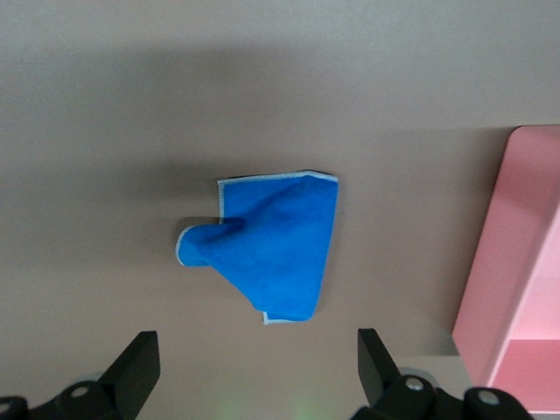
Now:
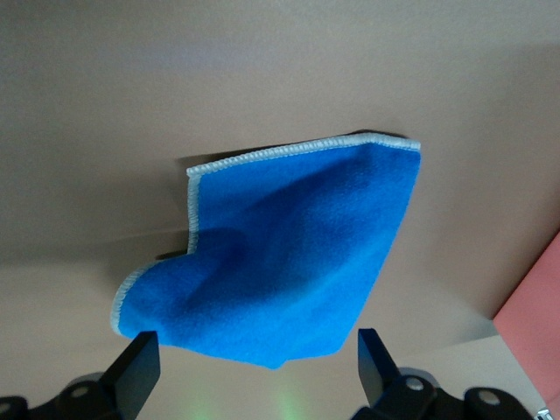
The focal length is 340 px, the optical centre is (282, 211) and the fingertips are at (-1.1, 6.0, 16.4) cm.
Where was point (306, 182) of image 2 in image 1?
[276, 194]
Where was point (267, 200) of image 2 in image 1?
[257, 203]
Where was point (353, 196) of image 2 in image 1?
[294, 199]
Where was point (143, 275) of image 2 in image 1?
[193, 229]
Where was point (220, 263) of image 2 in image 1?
[228, 228]
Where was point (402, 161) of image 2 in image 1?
[323, 185]
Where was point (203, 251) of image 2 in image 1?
[223, 224]
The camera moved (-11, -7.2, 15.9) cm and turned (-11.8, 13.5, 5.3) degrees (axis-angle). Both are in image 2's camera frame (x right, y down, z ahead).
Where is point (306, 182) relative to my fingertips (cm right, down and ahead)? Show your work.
Match in image 1: (276, 194)
Lens distortion: small
Without the rotation = (276, 194) rotated by (11.8, -13.5, -5.3) degrees = (187, 125)
Shift in x = 187 - 306 = -119 px
Pixels from centre = 187 - 282 = -95 px
Depth = (focal length × move right - pixels from centre × move ahead) / shift = (340 × (-11) - (-95) × 15.9) / (-119) = (-3740 - (-1510.5)) / (-119) = -2229.5 / (-119) = 18.7 cm
Right of the camera = (x - centre x) × depth / focal length = (306 - 282) × 18.7 / 340 = 1.3 cm
Down from the camera = (y - centre y) × depth / focal length = (182 - 211) × 18.7 / 340 = -1.6 cm
From the fingertips = (right, down, depth) - fingertips = (1.3, -1.6, 18.7) - (-1.1, 6.0, 16.4) = (2.4, -7.6, 2.3) cm
Between the fingers? no
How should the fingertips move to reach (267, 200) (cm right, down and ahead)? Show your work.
Match in image 1: (257, 203)
Lens distortion: small
Without the rotation = (257, 203) rotated by (11.8, -13.5, -5.3) degrees = (167, 136)
Shift in x = 167 - 267 = -100 px
Pixels from centre = 167 - 282 = -115 px
Depth = (focal length × move right - pixels from centre × move ahead) / shift = (340 × (-11) - (-115) × 15.9) / (-100) = (-3740 - (-1828.5)) / (-100) = -1911.5 / (-100) = 19.1 cm
Right of the camera = (x - centre x) × depth / focal length = (267 - 282) × 19.1 / 340 = -0.8 cm
Down from the camera = (y - centre y) × depth / focal length = (200 - 211) × 19.1 / 340 = -0.6 cm
From the fingertips = (right, down, depth) - fingertips = (-0.8, -0.6, 19.1) - (-1.1, 6.0, 16.4) = (0.3, -6.6, 2.7) cm
Between the fingers? no
